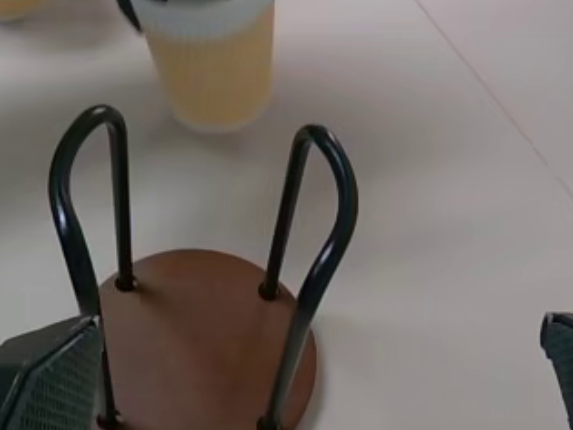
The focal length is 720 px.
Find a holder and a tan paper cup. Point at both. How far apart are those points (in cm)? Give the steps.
Holder: pixel (210, 345), depth ~ 30.5 cm
Tan paper cup: pixel (210, 35), depth ~ 31.4 cm
Gap in the image plane ~ 13.5 cm
Depth gap = 31.4 - 30.5 = 0.9 cm
Straight-line distance = sqrt(gap in the image plane**2 + depth gap**2) = sqrt(13.5**2 + 0.9**2) = 13.5 cm
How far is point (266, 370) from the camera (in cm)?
30.2
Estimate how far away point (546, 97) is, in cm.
41.6
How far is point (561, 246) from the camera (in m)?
0.359
